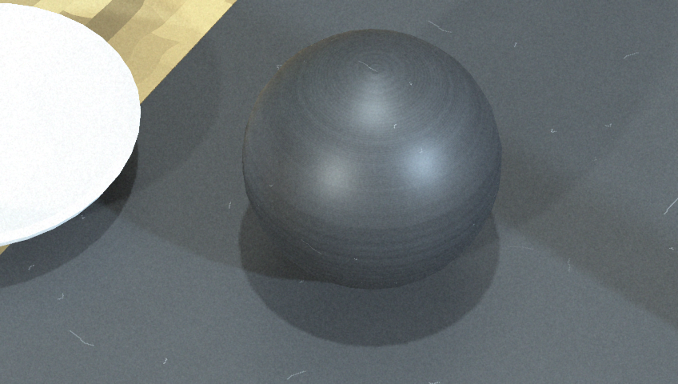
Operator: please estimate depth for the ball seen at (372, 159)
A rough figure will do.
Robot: 49 cm
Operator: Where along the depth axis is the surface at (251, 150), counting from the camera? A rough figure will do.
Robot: 51 cm
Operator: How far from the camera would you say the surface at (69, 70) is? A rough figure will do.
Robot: 57 cm
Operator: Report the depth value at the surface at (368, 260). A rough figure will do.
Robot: 50 cm
